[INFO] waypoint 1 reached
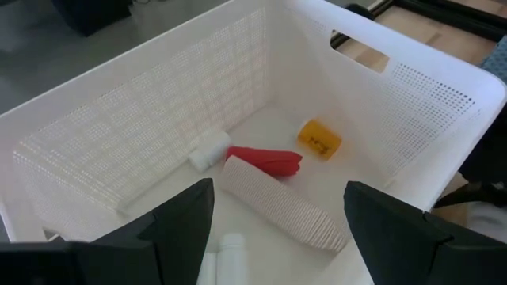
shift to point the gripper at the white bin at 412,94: Right: 6.5 inches, then up: 0.4 inches.
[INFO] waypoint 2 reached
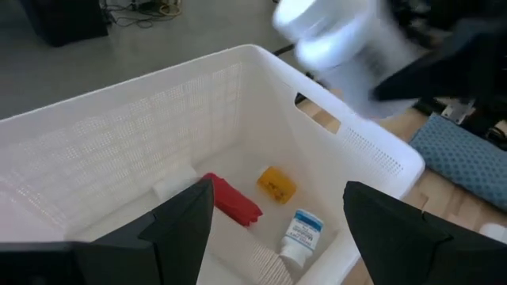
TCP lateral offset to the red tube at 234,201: Left: 1.8 inches.
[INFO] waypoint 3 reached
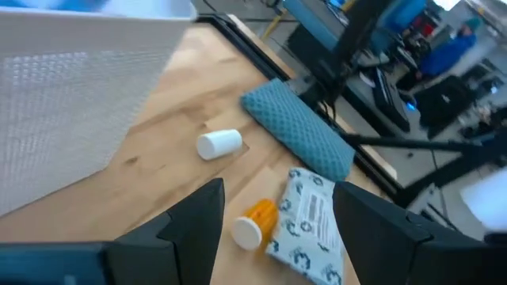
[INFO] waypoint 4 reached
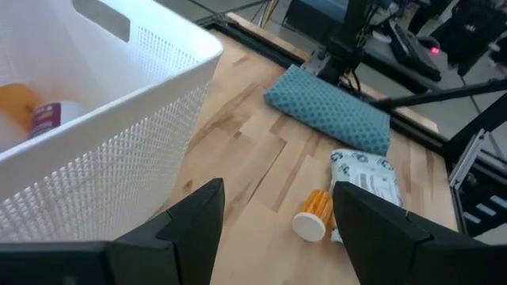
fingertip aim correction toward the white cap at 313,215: Right: 2.7 inches, then down: 6.1 inches.
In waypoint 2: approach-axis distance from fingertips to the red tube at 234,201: 10.0 inches.
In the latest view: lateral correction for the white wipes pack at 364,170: Right: 7.4 inches.
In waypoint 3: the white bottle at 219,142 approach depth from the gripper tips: 11.2 inches.
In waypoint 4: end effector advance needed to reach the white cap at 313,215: 7.9 inches.
